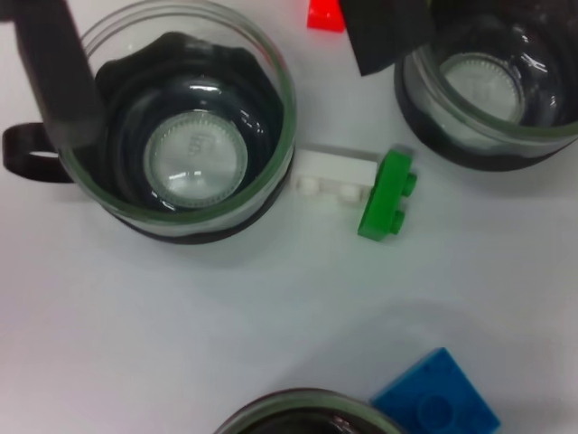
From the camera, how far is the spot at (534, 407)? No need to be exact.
8 inches

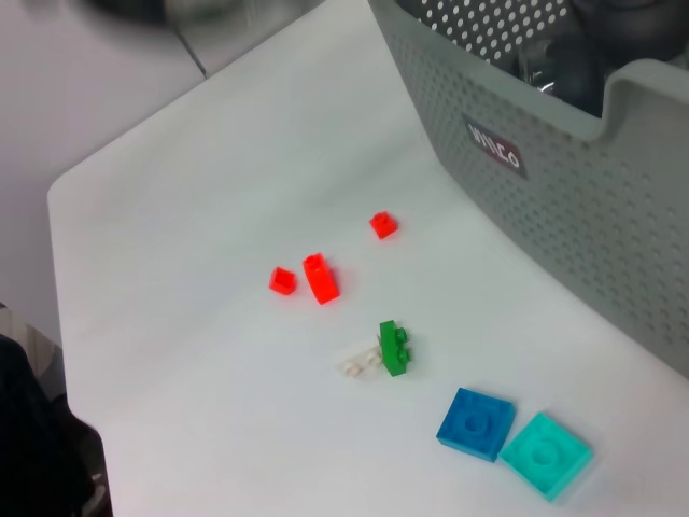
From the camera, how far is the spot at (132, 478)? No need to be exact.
17 inches

